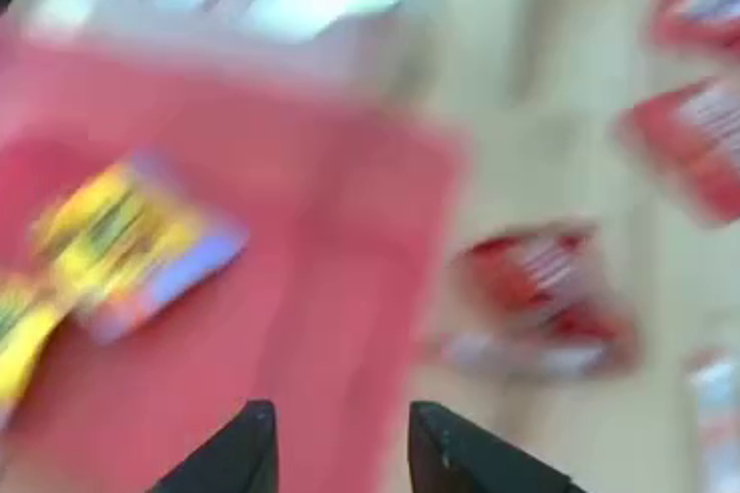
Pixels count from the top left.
Which way and how far, horizontally and vertically, to line the fingers up with the pink basket at pixel x=11, y=115?
A) 6 in left; 1 in down
B) 6 in left; 1 in up
C) 6 in right; 1 in down
D) 6 in right; 1 in up
B)
To aim straight at the red packet at pixel x=706, y=135, how far up or down in the end effector's frame should the gripper travel?
A) 1 in down
B) 1 in up
B)
How far is the red packet at pixel x=706, y=135 laterally from where the fingertips are?
A) 9 in left
B) 9 in right
B)
Distance from the jaw tips to the red packet at pixel x=706, y=135 along the approach axis?
A) 16 in
B) 11 in
B)
